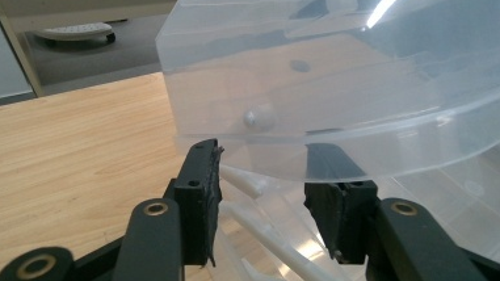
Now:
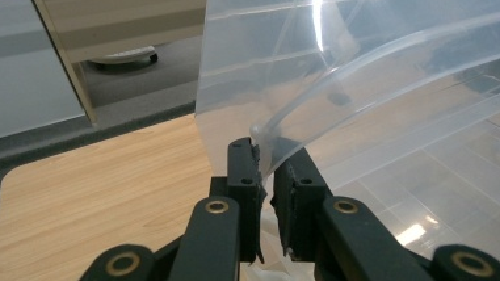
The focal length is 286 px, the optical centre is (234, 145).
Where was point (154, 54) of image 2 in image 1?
[111, 33]
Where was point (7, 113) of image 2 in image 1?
out of view
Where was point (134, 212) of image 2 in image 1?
[85, 160]
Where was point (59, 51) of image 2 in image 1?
[0, 18]
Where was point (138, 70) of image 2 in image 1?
[93, 49]
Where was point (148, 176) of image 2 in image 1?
[102, 128]
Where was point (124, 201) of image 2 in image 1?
[74, 151]
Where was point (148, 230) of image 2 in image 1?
[101, 177]
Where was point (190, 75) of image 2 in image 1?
[151, 57]
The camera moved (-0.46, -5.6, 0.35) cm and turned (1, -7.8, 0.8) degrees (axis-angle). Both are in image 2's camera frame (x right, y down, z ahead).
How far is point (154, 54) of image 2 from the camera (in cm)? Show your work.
In image 1: (111, 33)
Lens distortion: small
With the camera's turn undone = (111, 33) rotated by (-1, 7.8, -0.8) degrees = (154, 45)
Disparity in y = 45 - 54 = -9 px, too small to triangulate
Depth by eye ≈ 188.4 cm
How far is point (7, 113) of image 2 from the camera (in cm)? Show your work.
In image 1: out of view, so can't triangulate
Depth by eye ≈ 121.2 cm
